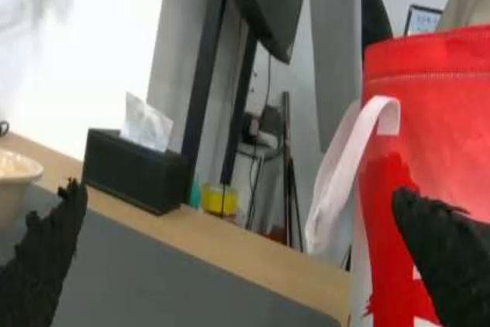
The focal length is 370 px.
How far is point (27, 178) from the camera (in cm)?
53.6
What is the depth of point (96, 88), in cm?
98.7
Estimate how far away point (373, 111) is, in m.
0.290
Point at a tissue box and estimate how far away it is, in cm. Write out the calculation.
Pixel: (137, 175)
Edge pixels: (86, 153), (187, 192)
Apparent span = √((187 - 86)² + (192 - 153)²) = 108 px
True span ≈ 26.4 cm
Distance from the camera = focal length · true span / apparent span = 370 · 26.4 / 108 = 90.4 cm
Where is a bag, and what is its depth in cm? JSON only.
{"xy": [466, 120], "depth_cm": 24.4}
